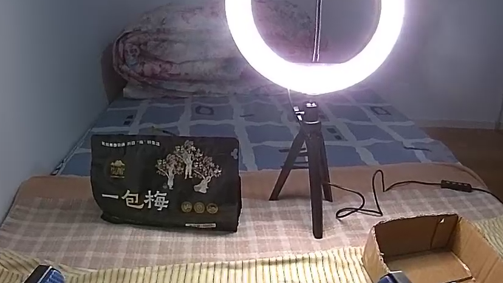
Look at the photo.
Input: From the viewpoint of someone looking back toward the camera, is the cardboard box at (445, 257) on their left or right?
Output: left
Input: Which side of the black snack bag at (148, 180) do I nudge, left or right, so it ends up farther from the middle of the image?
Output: right
